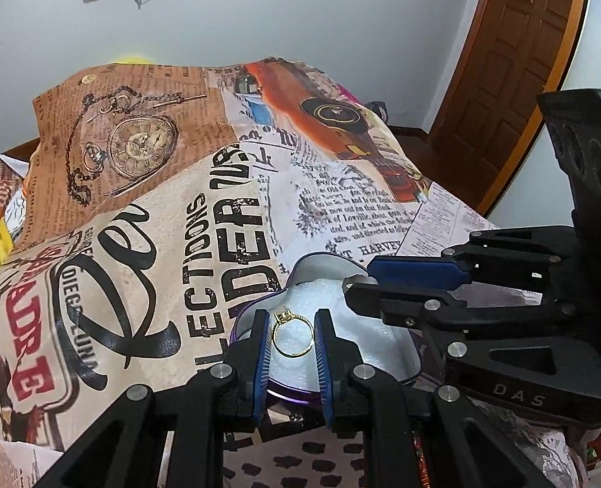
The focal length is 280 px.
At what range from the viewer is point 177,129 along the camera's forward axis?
1.320 ft

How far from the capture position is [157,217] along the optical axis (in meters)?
0.238

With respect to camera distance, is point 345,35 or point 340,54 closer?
point 345,35

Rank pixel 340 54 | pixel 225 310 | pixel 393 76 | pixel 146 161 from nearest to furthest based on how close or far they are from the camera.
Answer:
pixel 225 310 < pixel 146 161 < pixel 340 54 < pixel 393 76

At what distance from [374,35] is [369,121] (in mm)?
1169

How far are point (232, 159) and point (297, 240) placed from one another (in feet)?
0.473

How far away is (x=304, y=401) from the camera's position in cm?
11.2

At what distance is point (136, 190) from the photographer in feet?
1.164

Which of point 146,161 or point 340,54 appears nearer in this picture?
point 146,161

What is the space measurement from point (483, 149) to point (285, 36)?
57.05 inches

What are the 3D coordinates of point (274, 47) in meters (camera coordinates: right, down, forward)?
(-0.126, -0.985, 1.136)

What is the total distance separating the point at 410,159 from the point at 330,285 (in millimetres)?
1861

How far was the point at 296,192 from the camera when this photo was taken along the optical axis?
0.267 metres

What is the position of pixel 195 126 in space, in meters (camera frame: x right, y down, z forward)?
(-0.167, -0.189, 0.396)

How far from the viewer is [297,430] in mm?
120

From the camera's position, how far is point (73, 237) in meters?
0.272

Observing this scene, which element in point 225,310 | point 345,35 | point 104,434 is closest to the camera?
point 104,434

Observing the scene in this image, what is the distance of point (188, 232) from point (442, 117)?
2.201 m

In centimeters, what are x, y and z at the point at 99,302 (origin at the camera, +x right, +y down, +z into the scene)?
(-14.5, 4.2, 16.0)

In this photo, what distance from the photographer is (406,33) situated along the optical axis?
1.283 metres

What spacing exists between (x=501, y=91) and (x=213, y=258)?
201.6cm

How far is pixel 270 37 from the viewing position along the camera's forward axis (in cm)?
108.6

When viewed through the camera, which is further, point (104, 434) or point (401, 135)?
point (401, 135)
